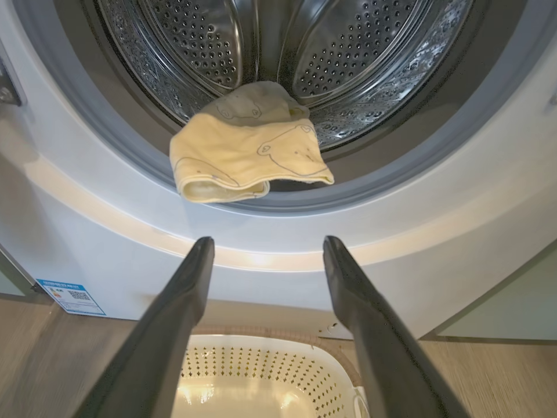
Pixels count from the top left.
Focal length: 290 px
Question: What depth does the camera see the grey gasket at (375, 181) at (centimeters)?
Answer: 25.1cm

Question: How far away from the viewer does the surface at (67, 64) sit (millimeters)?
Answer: 186mm

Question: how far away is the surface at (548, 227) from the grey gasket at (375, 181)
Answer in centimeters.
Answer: 17.5cm

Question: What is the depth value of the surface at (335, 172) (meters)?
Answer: 0.270m

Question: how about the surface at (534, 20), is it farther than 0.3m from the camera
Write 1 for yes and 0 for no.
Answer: 0

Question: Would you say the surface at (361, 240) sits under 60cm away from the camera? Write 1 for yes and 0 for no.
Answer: 1

